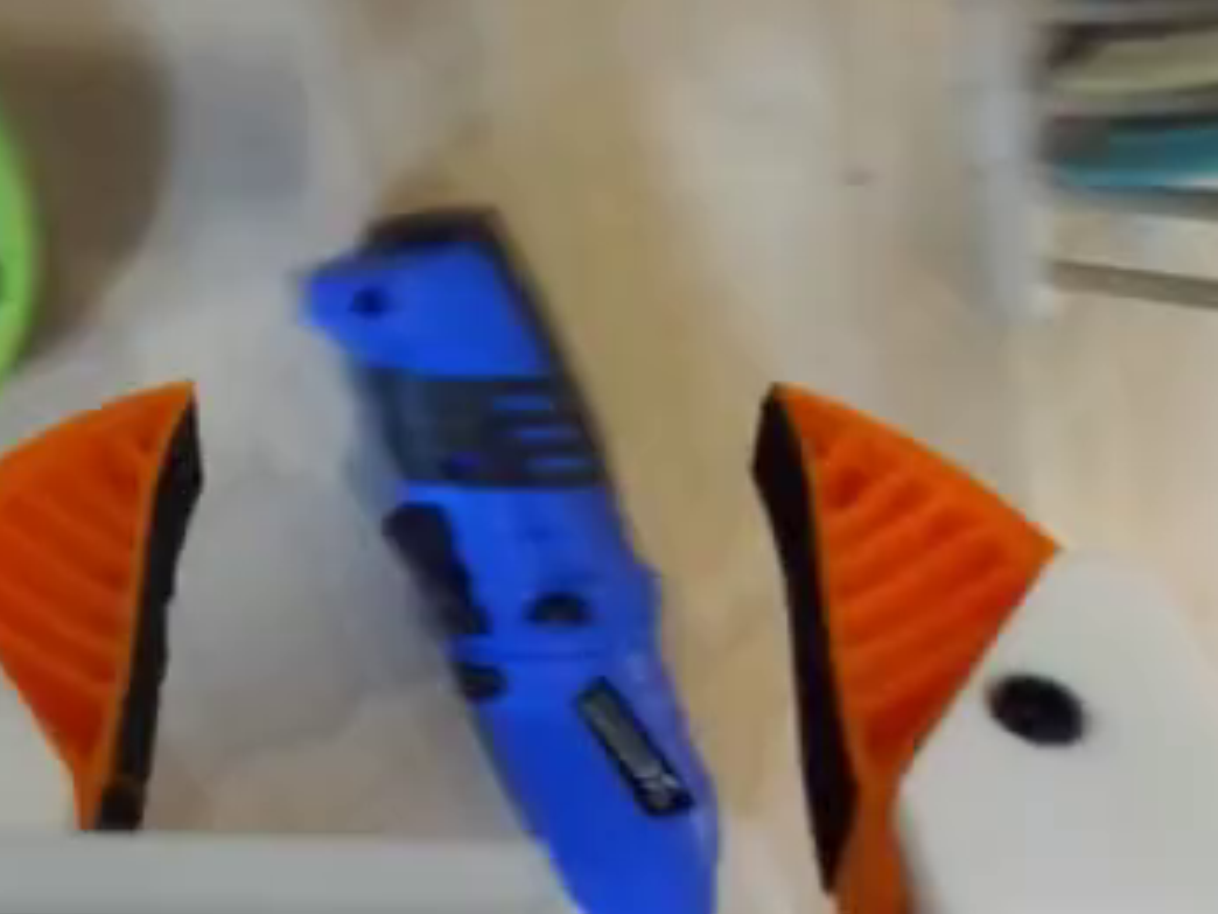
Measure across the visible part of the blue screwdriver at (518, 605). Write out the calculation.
True size ≈ 4.6 cm
Edges: (448, 634), (636, 558)
Apparent size = sqrt((636 - 448)^2 + (634 - 558)^2) = 203 px
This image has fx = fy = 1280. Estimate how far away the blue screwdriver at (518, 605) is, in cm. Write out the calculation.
Depth = focal length * true size / apparent size = 1280 * 4.6 / 203 = 29.0 cm
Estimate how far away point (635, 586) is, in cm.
29.5
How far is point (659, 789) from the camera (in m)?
0.304
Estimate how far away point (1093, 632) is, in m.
0.137
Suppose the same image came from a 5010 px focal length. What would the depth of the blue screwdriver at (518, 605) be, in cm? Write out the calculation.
Depth = focal length * true size / apparent size = 5010 * 4.6 / 203 = 113.5 cm
